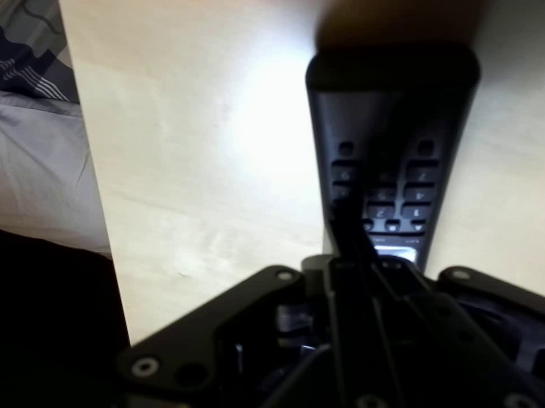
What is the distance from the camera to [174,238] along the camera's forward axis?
24.9cm

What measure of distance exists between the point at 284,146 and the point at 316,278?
0.07 metres

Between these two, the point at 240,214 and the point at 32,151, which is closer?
the point at 240,214

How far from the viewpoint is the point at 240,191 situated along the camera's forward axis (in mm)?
206

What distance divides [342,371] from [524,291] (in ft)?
0.22

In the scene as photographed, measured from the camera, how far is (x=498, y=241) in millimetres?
201

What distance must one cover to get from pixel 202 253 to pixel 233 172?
0.08 metres

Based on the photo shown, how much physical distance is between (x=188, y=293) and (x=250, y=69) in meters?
0.20

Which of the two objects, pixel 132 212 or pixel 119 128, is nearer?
pixel 119 128

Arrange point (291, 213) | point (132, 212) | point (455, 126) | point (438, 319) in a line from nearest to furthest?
point (438, 319), point (455, 126), point (291, 213), point (132, 212)

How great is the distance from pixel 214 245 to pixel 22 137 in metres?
0.64

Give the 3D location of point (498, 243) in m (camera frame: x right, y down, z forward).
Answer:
(0.108, 0.019, 0.202)

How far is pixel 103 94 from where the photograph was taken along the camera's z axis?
0.17 m

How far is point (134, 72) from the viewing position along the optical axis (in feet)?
0.54

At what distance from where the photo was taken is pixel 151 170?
0.21 metres

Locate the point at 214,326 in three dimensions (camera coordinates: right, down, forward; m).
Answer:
(-0.014, 0.029, 0.097)

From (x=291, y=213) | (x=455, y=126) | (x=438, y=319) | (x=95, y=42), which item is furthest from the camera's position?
(x=291, y=213)

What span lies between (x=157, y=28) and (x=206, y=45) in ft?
0.06

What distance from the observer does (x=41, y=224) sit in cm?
86.0

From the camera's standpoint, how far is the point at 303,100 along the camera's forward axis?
159 millimetres

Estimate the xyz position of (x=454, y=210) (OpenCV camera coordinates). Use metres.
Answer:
(0.082, 0.003, 0.190)

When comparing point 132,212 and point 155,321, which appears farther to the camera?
point 155,321

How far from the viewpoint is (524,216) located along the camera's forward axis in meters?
0.18
